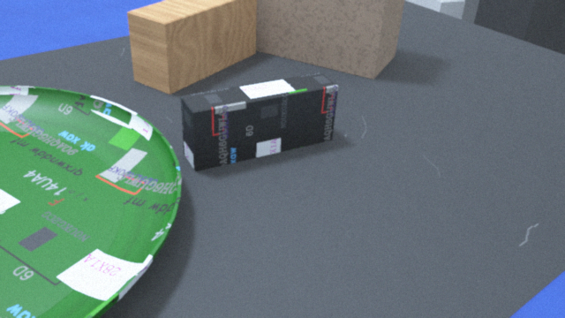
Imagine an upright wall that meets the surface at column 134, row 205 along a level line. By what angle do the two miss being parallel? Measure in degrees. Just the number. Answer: 75
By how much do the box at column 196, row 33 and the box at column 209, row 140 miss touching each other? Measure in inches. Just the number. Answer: 3.3
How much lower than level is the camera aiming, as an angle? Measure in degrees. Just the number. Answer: 33
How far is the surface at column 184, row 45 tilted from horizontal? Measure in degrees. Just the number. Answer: 90
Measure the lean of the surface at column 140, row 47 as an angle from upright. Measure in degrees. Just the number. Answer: 0
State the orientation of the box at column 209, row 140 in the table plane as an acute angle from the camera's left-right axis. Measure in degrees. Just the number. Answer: 27
